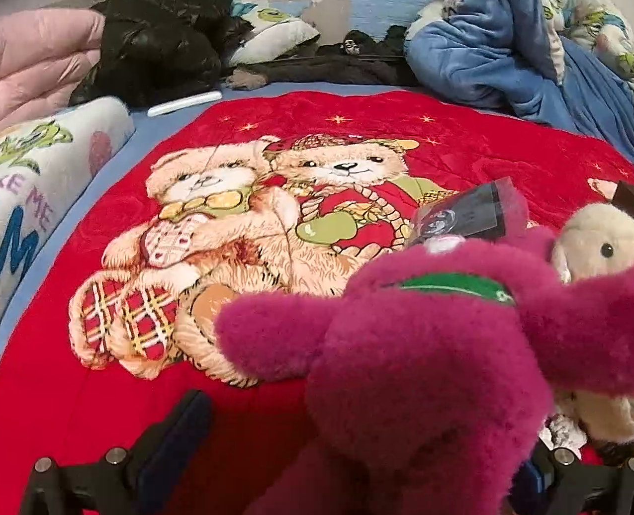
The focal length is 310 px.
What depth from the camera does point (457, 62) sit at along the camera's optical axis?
0.50 meters

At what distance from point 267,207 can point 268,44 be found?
2.736 ft

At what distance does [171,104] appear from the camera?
1.805 ft

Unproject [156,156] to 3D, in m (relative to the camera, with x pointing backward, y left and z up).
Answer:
(-0.315, 0.190, 0.126)

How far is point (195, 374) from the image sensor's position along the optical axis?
0.12 meters

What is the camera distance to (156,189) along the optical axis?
0.26 meters

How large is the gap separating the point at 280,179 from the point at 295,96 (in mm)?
269

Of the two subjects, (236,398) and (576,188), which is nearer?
(236,398)

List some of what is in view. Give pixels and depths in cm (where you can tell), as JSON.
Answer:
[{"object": "red blanket", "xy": [89, 408], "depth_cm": 10.1}, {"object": "magenta plush toy", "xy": [417, 383], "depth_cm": 5.9}, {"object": "cream plush", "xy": [606, 254]}]

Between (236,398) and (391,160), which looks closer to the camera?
(236,398)

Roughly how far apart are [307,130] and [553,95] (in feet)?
2.15

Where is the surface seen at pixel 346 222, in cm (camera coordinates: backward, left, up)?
(-20.0, -1.9, 2.3)

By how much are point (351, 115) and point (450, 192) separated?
0.729ft

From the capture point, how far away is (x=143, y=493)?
5.0 centimetres

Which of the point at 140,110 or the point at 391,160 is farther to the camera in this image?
the point at 140,110

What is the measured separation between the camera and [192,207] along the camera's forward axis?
223mm

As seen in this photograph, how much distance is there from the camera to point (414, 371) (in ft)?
0.20

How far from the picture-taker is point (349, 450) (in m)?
0.07
